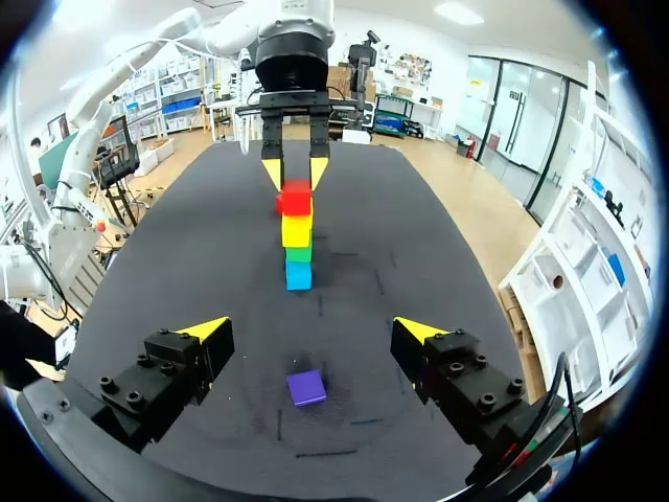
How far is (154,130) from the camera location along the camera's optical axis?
327.6 cm

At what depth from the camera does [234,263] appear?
305 mm

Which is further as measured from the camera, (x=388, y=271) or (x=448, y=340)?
(x=388, y=271)

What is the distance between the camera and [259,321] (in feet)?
0.800

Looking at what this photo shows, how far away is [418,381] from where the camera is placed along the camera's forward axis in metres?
0.068

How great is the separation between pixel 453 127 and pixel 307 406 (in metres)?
5.755

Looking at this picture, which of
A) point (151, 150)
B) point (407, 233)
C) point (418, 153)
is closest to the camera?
point (407, 233)

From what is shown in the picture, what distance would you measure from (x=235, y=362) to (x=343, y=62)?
448.3 centimetres

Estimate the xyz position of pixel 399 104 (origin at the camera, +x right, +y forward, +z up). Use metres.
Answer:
(1.558, 3.493, 2.739)

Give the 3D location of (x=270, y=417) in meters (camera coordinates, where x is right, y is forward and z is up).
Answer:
(-0.049, 0.164, -0.171)

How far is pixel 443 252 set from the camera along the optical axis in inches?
13.79

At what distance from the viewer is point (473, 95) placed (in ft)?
10.484

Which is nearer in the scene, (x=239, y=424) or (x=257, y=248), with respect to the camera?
(x=239, y=424)

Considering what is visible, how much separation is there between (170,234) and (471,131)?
5.464 m

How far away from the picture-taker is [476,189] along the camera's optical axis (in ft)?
7.921

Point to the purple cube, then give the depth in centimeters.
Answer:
[307,387], 16.7 centimeters

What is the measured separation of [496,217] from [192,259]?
2819 mm

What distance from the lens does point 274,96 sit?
0.642 ft
